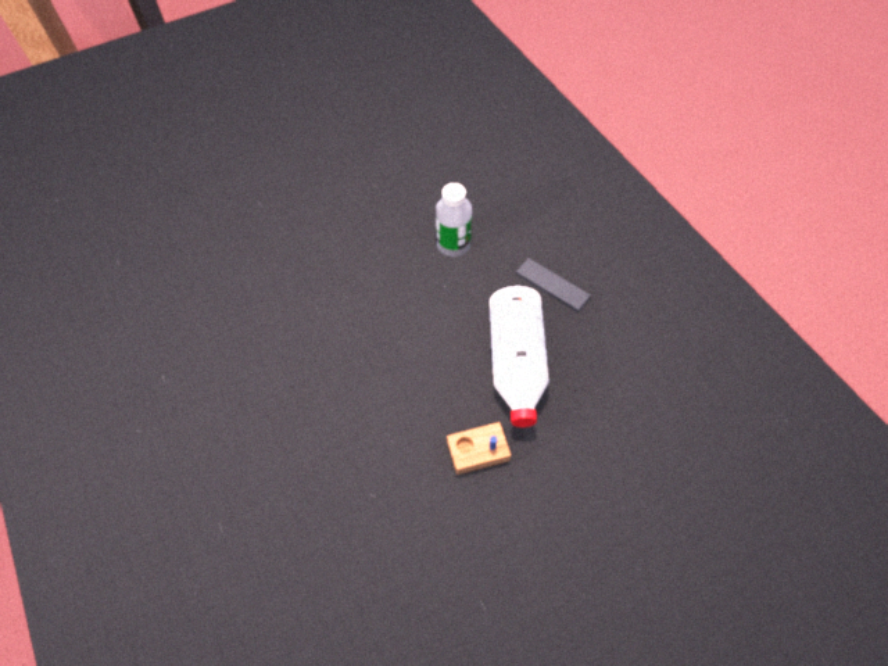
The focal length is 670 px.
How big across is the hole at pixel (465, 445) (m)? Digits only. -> 0.022
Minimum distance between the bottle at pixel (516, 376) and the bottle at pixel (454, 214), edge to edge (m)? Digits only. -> 0.110
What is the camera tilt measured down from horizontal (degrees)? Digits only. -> 59
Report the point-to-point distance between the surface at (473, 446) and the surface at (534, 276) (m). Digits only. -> 0.270
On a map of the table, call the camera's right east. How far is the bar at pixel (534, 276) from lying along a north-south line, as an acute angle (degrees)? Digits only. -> 50
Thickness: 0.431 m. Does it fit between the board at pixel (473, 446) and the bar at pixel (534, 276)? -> No
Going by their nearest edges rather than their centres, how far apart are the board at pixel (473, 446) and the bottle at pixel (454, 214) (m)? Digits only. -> 0.274
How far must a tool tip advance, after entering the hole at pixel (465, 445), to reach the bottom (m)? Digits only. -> 0.011
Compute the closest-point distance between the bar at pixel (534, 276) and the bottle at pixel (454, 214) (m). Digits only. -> 0.081
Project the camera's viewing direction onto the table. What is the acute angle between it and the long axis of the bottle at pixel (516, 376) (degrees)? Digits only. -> 1
